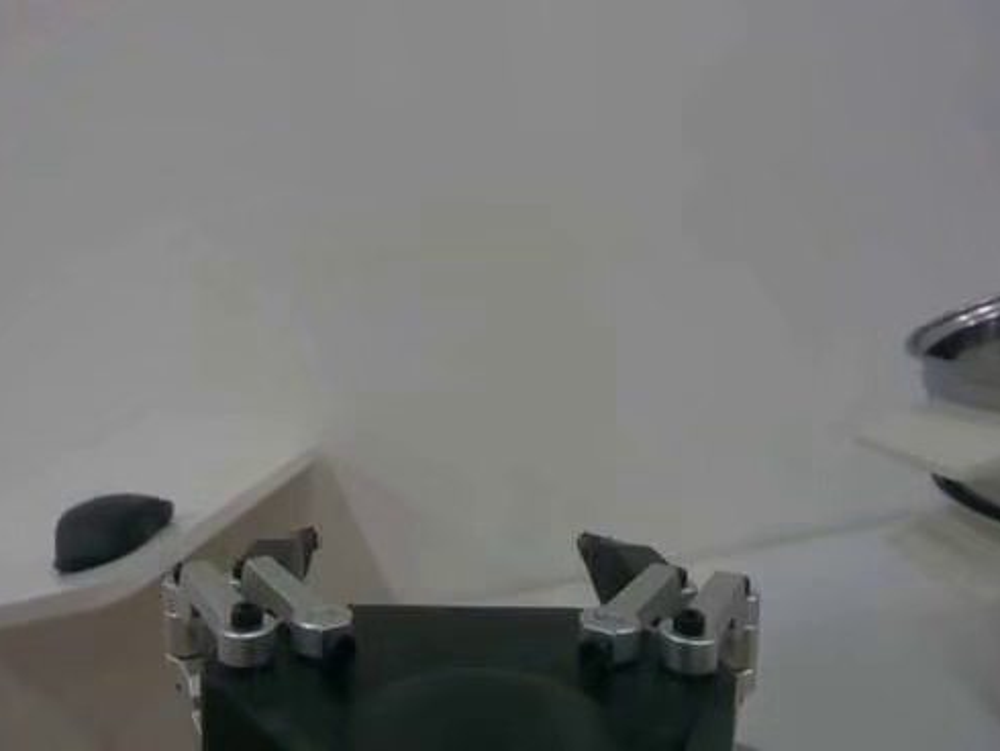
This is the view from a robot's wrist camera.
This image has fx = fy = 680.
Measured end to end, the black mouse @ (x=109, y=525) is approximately 0.087 m.
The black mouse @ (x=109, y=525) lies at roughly 0.465 m from the camera.
